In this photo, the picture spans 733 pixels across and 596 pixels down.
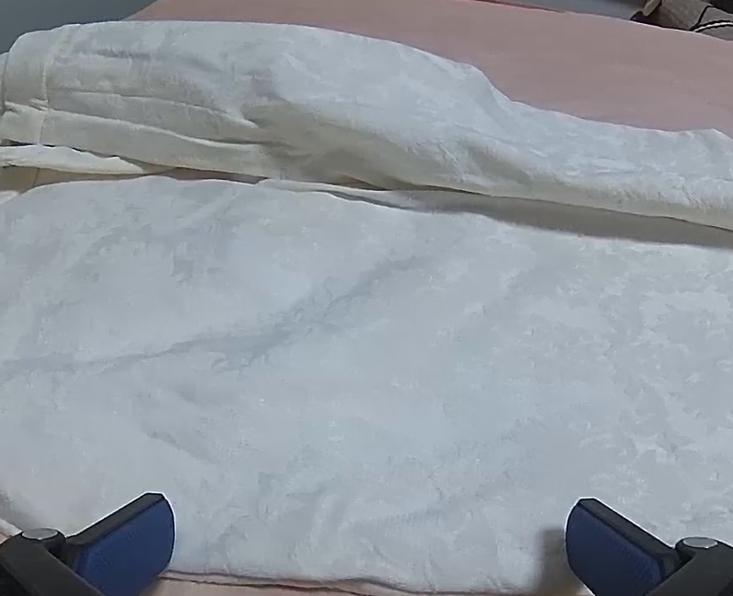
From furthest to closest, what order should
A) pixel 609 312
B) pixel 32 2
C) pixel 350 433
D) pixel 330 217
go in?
1. pixel 32 2
2. pixel 330 217
3. pixel 609 312
4. pixel 350 433

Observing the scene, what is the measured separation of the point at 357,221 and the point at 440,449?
0.12 m

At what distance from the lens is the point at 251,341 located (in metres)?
0.20

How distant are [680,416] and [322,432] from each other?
4.29 inches

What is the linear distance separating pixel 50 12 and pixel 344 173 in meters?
0.96

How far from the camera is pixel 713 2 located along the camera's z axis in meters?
1.15

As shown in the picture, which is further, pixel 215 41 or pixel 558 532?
pixel 215 41

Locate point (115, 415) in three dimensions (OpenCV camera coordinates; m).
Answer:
(-0.071, 0.032, 0.169)

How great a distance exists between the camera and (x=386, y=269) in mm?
234

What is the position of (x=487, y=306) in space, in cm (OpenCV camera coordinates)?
(4.1, 0.3, 21.8)

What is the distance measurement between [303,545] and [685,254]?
0.20 metres

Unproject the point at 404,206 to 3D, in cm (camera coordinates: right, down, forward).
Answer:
(1.6, -3.9, 26.9)

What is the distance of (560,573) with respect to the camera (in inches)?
5.53

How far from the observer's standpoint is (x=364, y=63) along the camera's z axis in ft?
1.02

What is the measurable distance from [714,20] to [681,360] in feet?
3.80

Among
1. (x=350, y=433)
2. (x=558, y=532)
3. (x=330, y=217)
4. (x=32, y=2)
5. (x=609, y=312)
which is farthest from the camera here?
(x=32, y=2)

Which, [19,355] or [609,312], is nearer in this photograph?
[19,355]

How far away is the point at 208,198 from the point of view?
0.894ft

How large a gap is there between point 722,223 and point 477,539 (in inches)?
7.94

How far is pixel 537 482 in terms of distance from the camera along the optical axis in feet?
0.53

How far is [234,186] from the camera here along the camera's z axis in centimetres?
28.2

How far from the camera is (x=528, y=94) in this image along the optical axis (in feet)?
1.55
